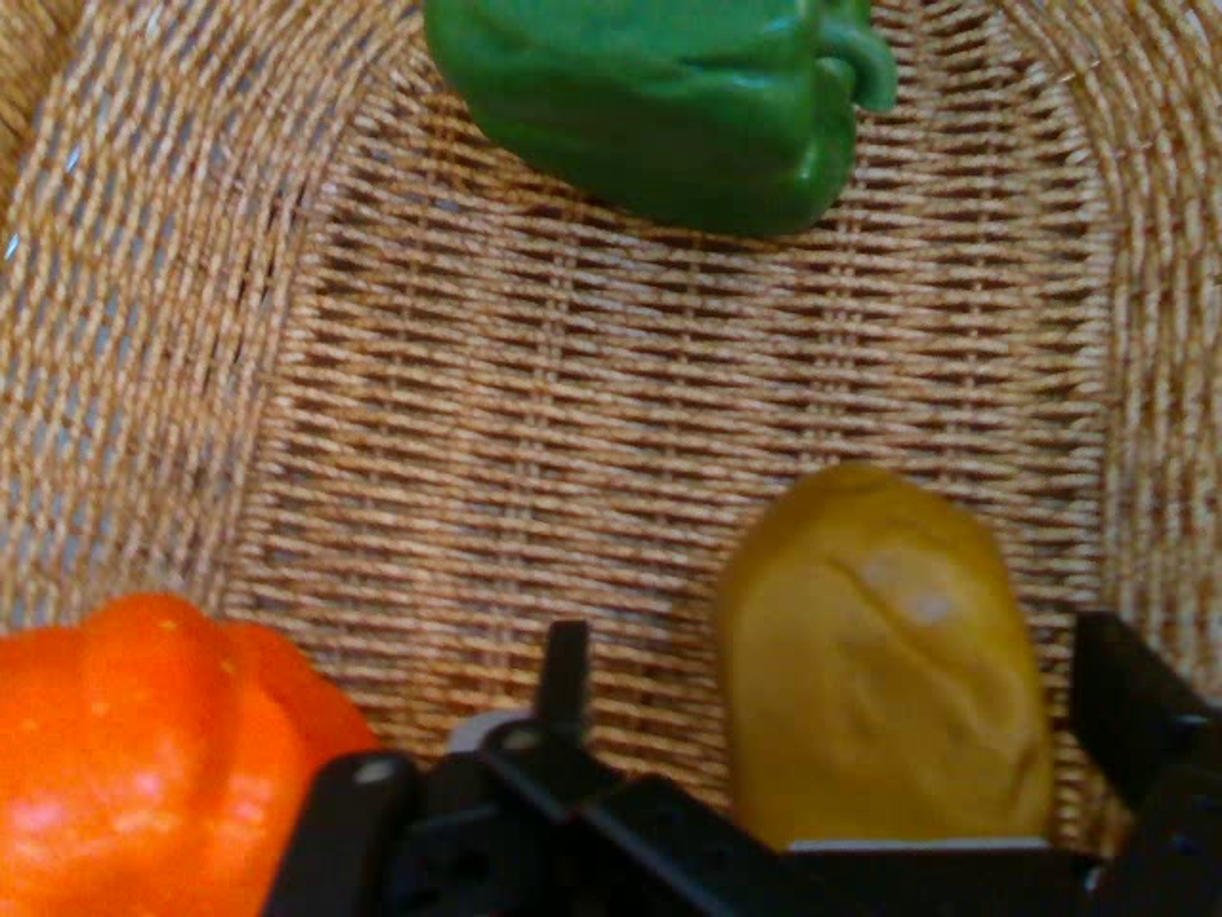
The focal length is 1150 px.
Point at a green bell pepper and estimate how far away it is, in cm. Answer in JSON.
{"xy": [701, 113], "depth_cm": 20.8}
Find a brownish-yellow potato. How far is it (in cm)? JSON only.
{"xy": [881, 677], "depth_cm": 16.1}
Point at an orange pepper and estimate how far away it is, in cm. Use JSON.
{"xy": [167, 734], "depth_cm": 16.7}
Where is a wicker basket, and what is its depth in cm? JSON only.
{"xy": [350, 383], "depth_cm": 25.7}
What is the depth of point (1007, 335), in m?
0.236
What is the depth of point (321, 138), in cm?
27.2
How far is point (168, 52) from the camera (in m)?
0.258
